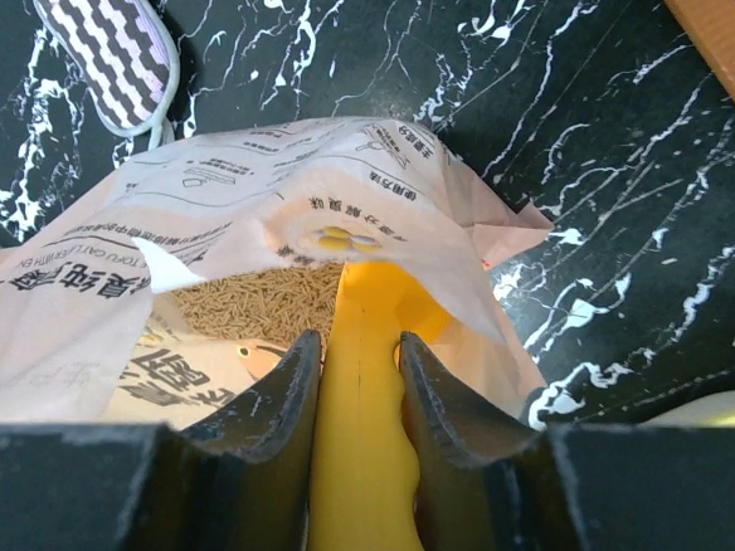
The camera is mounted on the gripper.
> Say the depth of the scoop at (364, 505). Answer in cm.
8 centimeters
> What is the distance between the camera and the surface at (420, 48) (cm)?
30 centimeters
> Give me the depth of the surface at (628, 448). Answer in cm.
3 centimeters
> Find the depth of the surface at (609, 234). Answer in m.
0.29 meters
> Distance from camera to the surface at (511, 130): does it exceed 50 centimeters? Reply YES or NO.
NO
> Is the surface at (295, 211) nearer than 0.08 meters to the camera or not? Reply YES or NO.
NO
